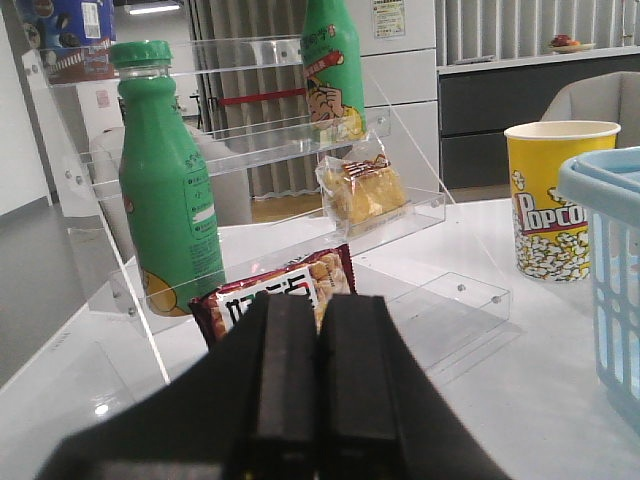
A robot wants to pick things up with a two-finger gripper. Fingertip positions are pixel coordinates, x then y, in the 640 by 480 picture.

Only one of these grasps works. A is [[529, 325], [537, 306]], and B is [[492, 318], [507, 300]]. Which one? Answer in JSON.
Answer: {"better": "B", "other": "misses"}

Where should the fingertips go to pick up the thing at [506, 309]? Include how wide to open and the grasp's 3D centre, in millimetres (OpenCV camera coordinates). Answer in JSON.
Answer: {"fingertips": [[483, 317], [515, 301]], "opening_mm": 52, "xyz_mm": [193, 99, 531]}

